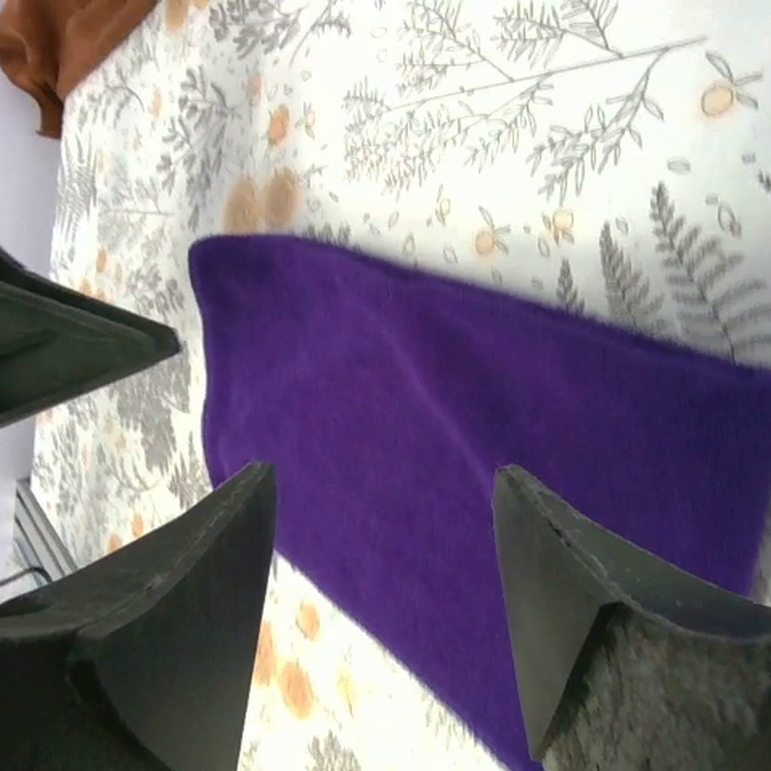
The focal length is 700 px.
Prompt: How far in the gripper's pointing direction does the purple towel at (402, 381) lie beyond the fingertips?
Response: about 0.098 meters

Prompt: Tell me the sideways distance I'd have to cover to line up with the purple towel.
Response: right by 0.006 meters

